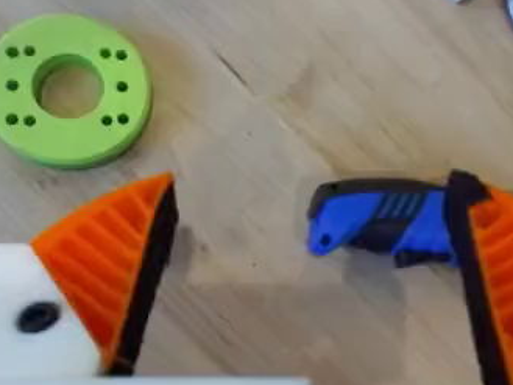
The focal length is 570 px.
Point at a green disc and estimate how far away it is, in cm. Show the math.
Pixel: (53, 41)
Endpoints: (66, 14), (66, 167)
Size in pixels = 167 - 14 = 153 px
Physical size ≈ 8.8 cm
Distance from the camera = focal length * physical size / size in pixels = 570 * 8.8 / 153 = 32.8 cm
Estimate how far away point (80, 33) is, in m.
0.33
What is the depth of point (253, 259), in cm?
34.8
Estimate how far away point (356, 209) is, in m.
0.34
